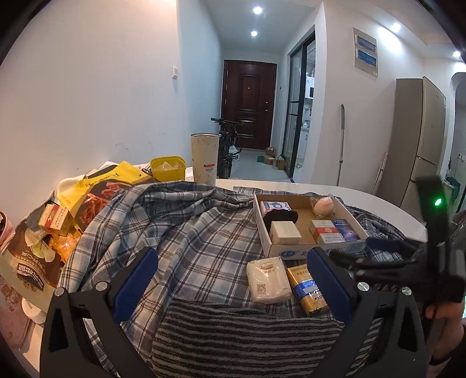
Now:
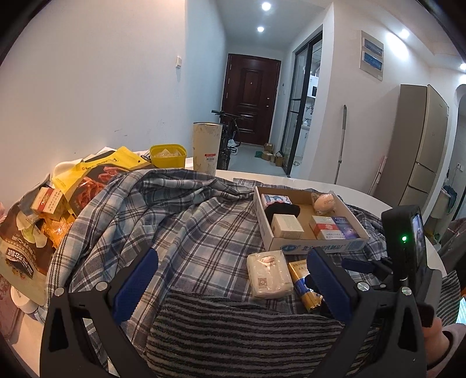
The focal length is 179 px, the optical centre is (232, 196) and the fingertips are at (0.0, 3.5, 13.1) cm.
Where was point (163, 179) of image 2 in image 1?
[164, 192]
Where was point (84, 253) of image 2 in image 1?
[91, 266]
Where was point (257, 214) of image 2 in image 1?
[257, 222]
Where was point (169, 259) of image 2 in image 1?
[171, 269]
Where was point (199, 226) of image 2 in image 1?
[201, 236]
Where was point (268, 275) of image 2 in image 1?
[267, 281]
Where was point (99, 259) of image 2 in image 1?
[106, 272]
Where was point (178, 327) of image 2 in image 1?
[180, 332]
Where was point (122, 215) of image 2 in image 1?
[125, 229]
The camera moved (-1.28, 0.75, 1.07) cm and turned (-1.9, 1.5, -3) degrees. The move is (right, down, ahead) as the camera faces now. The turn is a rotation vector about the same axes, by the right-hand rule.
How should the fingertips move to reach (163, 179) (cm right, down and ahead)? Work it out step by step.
Same point in image 1: (164, 192)
Lens distortion: small
Without the rotation = (164, 192) rotated by (1.9, -1.5, 3) degrees = (159, 182)
Shift in x = 159 − 163 = -4 px, too small to triangulate
Depth by eye ≈ 33.6 cm
Right of the camera ≈ -13.7 cm
Down from the camera ≈ -3.3 cm
Offset = (right, down, depth) − fingertips = (-13.7, -3.3, 33.6) − (0.0, 3.5, 13.1) = (-13.7, -6.8, 20.5) cm
Between the fingers? no
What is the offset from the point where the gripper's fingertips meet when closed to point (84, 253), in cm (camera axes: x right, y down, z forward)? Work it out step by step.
Same point in image 1: (91, 266)
Lens distortion: too large to triangulate
Depth by eye ≈ 16.3 cm
Right of the camera ≈ -19.3 cm
Down from the camera ≈ 7.4 cm
Offset = (right, down, depth) − fingertips = (-19.3, 7.4, 16.3) − (0.0, 3.5, 13.1) = (-19.3, 3.9, 3.2) cm
Between the fingers? no
